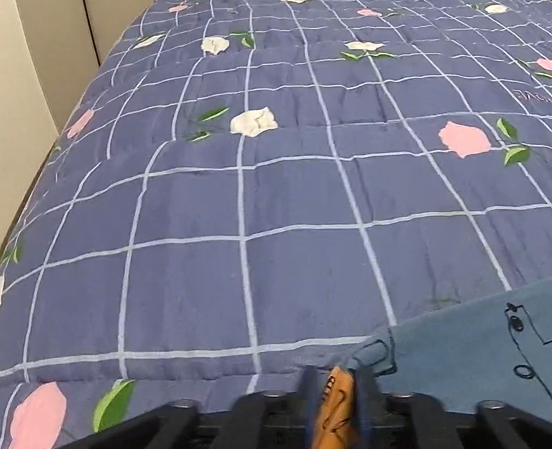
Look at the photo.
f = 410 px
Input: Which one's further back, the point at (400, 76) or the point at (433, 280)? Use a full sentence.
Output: Between the point at (400, 76) and the point at (433, 280), the object deeper in the scene is the point at (400, 76).
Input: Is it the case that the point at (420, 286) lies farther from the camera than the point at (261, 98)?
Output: Nope
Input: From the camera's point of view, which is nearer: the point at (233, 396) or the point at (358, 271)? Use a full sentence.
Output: Comparing the point at (233, 396) and the point at (358, 271), the smaller distance from the camera belongs to the point at (233, 396).
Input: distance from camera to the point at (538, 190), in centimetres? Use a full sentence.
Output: The camera is separated from the point at (538, 190) by 24.7 centimetres.
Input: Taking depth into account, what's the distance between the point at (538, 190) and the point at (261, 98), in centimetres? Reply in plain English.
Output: Straight-line distance, the point at (538, 190) to the point at (261, 98): 25.3 centimetres.
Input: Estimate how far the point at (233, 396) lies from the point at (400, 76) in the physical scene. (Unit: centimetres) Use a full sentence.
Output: The distance from the point at (400, 76) to the point at (233, 396) is 35.3 centimetres.
